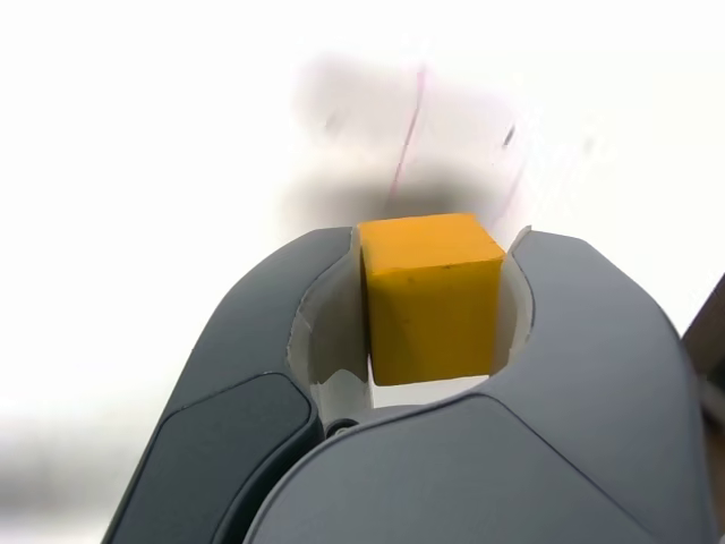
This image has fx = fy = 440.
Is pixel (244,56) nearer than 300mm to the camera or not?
yes
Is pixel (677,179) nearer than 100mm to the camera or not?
no
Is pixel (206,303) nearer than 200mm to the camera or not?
no
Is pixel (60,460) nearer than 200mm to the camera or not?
no
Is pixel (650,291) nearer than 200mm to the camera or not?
no
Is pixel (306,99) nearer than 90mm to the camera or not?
no
